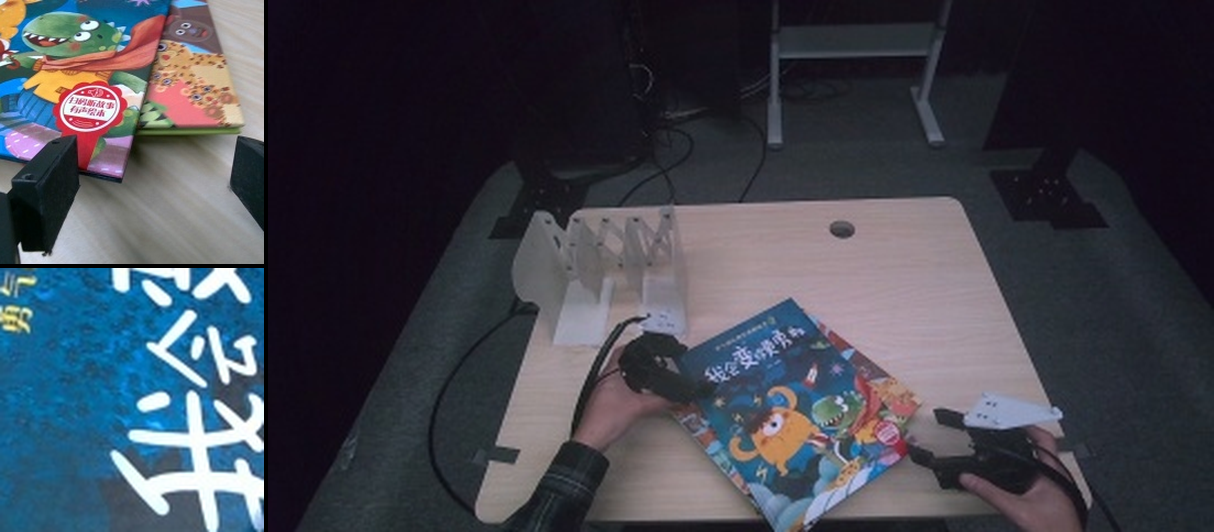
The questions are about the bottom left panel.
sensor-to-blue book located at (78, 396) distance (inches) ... 4.1
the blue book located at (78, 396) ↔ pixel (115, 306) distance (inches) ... 1.1
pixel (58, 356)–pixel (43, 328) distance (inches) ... 0.3
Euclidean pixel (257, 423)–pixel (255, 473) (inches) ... 0.5
